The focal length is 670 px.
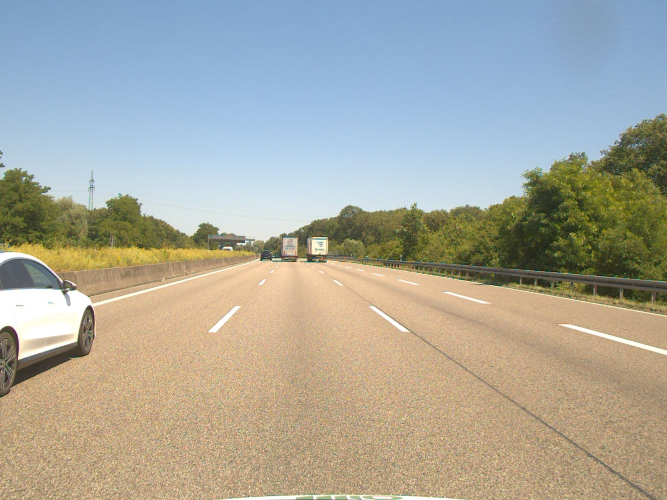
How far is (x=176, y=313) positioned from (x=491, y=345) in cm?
802

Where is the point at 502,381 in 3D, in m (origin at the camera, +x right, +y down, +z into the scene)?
(2.00, 1.48, 8.01)

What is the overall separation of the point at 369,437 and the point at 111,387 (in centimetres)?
328

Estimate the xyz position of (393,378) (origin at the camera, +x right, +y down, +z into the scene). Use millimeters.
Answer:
(734, 1490, 8239)

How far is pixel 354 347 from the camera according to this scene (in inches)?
424

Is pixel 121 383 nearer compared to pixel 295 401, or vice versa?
pixel 295 401

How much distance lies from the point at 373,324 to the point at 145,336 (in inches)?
187

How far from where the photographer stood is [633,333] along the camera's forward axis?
44.0 feet

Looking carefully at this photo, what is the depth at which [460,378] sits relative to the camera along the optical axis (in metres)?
8.16

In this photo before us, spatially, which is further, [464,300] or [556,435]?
[464,300]

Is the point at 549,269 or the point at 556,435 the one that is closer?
the point at 556,435

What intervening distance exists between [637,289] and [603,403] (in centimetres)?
2009

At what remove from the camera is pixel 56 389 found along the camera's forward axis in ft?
24.1

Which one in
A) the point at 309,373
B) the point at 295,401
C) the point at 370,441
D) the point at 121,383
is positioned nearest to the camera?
the point at 370,441

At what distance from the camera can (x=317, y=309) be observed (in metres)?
17.7

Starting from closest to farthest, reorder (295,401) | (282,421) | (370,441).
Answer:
(370,441) → (282,421) → (295,401)

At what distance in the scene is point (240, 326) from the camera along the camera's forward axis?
13672mm

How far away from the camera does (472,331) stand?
517 inches

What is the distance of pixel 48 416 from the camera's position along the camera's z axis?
6100mm

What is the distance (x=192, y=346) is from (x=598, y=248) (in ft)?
79.3

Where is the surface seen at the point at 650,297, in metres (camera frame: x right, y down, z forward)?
(11.12, 1.60, 23.97)

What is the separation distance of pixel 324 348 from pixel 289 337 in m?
1.49

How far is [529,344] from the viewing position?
37.1ft
